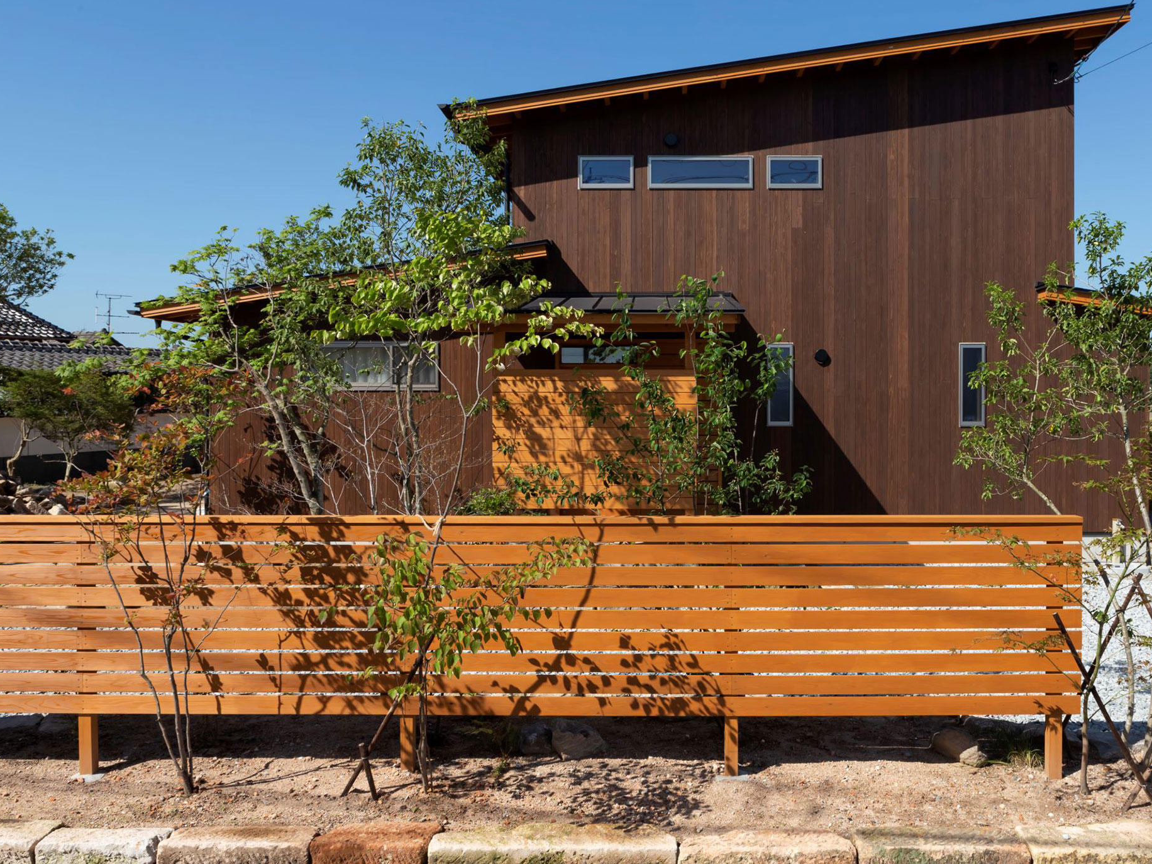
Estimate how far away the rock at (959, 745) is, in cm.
404.7
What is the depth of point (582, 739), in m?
4.055
